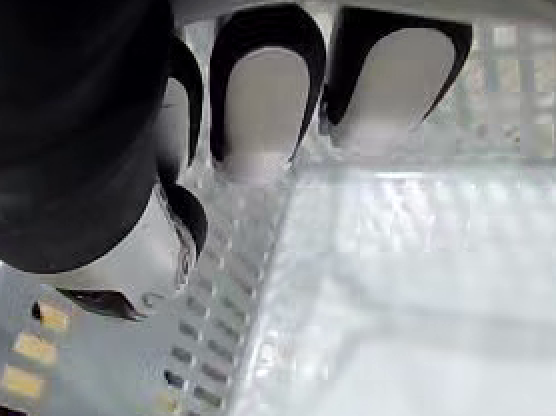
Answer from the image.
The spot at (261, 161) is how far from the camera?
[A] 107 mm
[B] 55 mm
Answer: A
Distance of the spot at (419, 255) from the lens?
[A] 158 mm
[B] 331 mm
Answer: B
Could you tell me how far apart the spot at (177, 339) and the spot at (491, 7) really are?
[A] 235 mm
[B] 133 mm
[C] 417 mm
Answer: A
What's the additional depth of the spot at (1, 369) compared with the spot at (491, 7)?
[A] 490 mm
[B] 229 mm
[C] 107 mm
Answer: C
